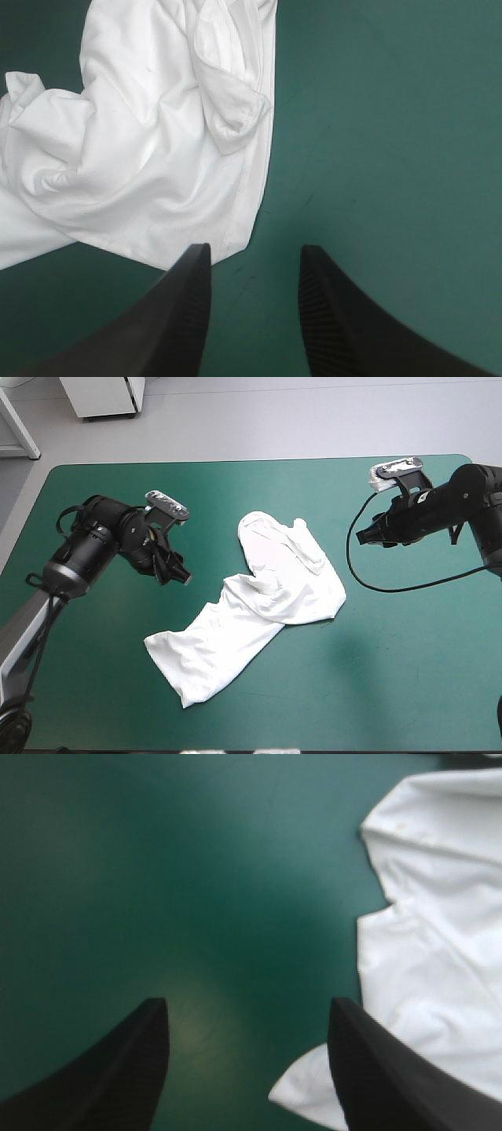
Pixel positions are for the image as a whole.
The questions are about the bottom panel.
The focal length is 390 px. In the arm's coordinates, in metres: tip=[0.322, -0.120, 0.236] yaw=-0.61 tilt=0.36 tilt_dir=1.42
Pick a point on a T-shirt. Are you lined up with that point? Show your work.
T-shirt: at (431, 942)
Where the gripper would land: (286, 957)
Offset right in the picture ≈ 0.095 m
Offset up in the picture ≈ 0.009 m
Picture right, in the arm's axes = (cos(yaw), sin(yaw)) = (cos(-0.61), sin(-0.61)) = (0.820, -0.573)
Picture up, in the arm's axes = (-sin(yaw), cos(yaw)) = (0.573, 0.820)
Move = offset right × picture right + offset up × picture up = 0.095 × (0.820, -0.573) + 0.009 × (0.573, 0.820) = (0.083, -0.047) m
Goal = tip + move = (0.322, -0.120) + (0.083, -0.047) = (0.405, -0.167) m
Length of the move = √(0.083² + (-0.047)²) = 0.095 m
Lined up (within 0.02 m)? 0.095 ≥ 0.02, so no
